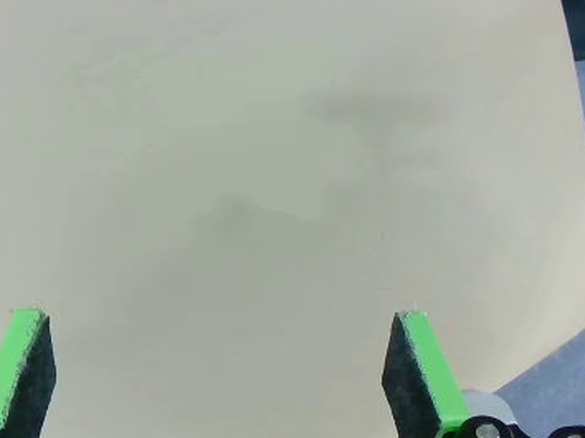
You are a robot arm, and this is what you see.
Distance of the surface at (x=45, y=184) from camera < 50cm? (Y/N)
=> Y
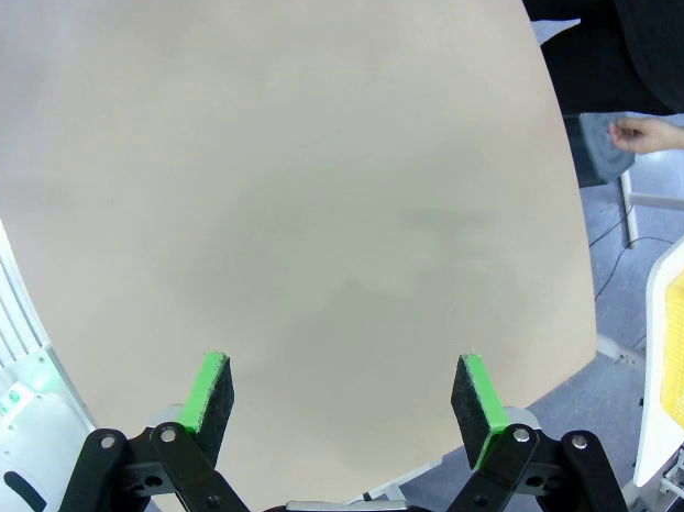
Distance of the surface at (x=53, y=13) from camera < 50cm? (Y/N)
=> Y
